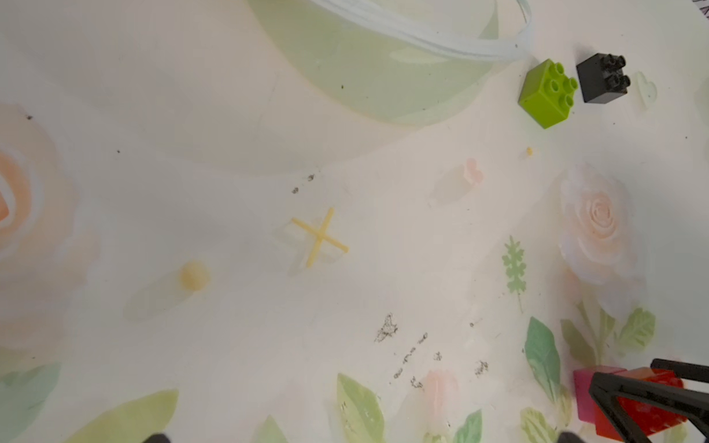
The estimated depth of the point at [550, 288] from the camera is 0.27 meters.
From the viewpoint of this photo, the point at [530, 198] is 0.28 meters away.
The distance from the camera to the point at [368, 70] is 0.24 meters.
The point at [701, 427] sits 0.18 meters from the camera.
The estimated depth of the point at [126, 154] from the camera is 0.17 meters.
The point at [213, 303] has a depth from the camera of 0.17 meters.
